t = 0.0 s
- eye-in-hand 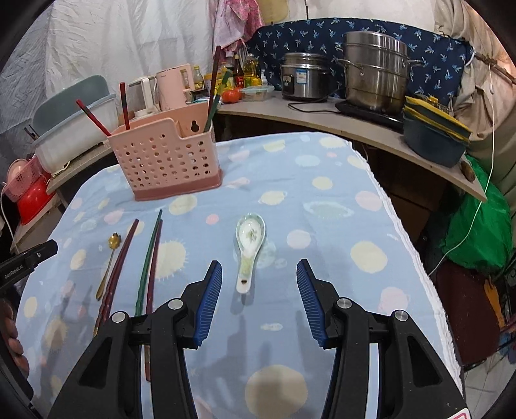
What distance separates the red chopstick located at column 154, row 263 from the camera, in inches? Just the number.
9.2
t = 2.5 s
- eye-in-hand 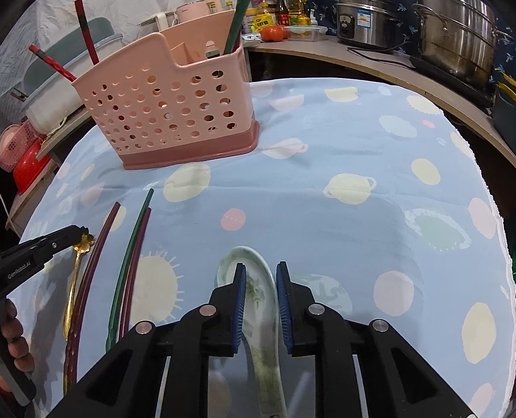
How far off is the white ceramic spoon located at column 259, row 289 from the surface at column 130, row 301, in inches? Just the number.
4.1
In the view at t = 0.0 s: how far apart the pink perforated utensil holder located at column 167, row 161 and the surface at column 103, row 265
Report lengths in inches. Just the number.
7.9
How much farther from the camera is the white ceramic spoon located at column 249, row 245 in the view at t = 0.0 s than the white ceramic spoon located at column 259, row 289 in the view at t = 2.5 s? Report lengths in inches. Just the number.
4.8
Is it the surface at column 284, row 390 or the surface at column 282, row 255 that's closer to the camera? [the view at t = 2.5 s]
surface at column 284, row 390
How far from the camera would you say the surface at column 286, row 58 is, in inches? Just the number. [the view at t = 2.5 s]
24.0
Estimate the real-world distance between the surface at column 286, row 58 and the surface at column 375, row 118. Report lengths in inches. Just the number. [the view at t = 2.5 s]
23.3
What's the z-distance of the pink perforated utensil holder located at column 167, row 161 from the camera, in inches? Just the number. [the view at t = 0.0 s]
11.8
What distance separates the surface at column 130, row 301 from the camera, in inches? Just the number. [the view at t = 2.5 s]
5.2
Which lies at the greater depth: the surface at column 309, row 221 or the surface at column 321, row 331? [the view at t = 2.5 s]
surface at column 309, row 221
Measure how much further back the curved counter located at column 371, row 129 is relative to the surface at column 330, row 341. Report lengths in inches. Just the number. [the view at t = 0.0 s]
19.0
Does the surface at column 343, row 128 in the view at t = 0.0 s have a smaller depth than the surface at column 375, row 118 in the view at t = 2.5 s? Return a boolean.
False
